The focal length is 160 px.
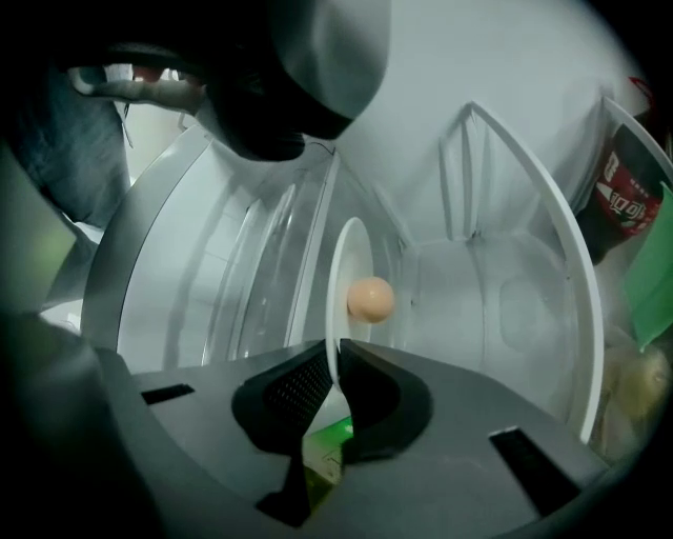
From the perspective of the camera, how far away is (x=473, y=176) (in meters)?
0.155

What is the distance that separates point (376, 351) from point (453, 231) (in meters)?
0.303

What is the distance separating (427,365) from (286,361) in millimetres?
70

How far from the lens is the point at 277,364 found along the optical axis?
6.8cm

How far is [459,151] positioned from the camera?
0.138 meters

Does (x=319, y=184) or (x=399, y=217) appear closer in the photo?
(x=319, y=184)

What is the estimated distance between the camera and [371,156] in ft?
0.585

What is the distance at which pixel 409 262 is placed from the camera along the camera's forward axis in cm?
34.9

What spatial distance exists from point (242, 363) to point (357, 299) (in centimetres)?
9.3

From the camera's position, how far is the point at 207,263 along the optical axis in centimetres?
17.7

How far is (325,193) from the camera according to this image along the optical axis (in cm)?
15.4

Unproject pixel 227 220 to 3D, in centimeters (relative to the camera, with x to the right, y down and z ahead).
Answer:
(-16.0, -6.6, 20.1)

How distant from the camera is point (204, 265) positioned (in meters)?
0.173

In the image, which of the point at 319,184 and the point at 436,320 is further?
the point at 436,320

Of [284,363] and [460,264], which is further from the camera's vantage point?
[460,264]

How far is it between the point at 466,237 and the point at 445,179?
0.167m

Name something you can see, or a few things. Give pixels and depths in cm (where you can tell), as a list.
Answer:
- plate [343,275]
- egg [370,299]: 12.7 cm

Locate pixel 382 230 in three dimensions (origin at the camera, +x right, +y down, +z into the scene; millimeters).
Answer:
(85, -68, 292)
